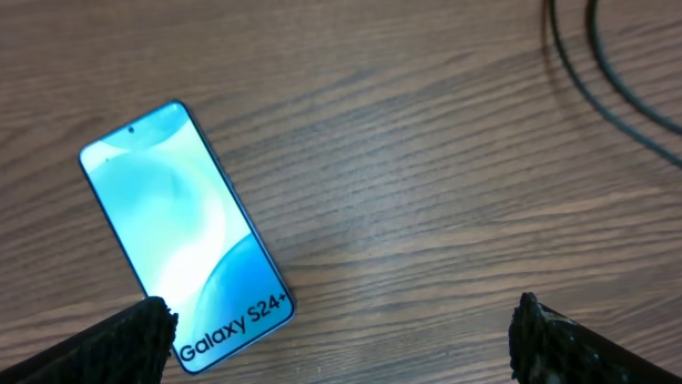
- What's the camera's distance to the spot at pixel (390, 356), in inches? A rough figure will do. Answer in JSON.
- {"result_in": 9}
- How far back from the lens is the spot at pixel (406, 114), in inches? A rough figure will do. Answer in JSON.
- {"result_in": 10}
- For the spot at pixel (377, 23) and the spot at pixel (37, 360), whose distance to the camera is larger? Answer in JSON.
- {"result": "spot at pixel (377, 23)"}
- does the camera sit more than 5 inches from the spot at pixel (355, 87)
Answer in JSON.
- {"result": true}
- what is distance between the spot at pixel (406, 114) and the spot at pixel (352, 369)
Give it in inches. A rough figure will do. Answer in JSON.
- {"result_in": 7}
